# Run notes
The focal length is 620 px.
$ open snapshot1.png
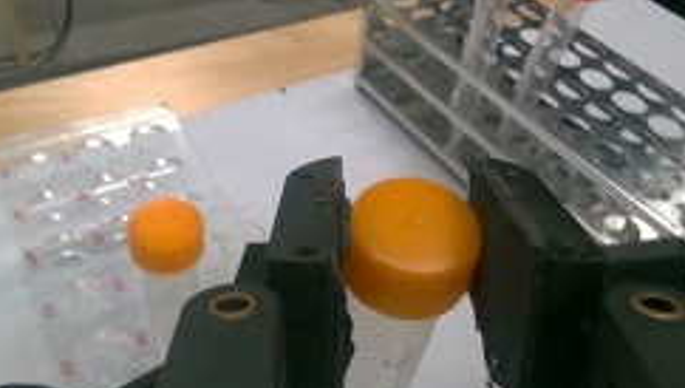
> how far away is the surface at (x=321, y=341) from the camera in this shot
That's 7.9 cm.
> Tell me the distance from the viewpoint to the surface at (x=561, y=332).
7.8 cm or so.
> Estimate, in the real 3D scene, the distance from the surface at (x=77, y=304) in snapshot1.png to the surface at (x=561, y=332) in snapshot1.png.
Roughly 17.9 cm.
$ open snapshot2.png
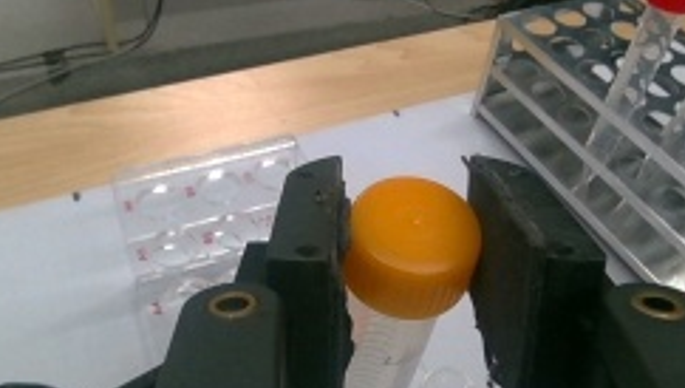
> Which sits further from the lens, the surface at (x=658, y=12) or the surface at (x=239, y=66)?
The surface at (x=239, y=66) is further.
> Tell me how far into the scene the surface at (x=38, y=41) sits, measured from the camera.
That's 158.8 cm.
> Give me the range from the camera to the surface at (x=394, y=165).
It's roughly 36.8 cm from the lens.
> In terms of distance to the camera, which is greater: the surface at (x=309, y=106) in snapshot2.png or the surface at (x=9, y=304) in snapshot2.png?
The surface at (x=309, y=106) in snapshot2.png is more distant.
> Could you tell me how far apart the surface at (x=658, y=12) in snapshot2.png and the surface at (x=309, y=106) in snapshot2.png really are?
Looks like 22.8 cm.
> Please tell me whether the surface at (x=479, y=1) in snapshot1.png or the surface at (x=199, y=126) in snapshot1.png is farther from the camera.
The surface at (x=199, y=126) in snapshot1.png is farther.
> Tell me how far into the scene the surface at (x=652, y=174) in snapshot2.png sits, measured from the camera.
Roughly 30.3 cm.
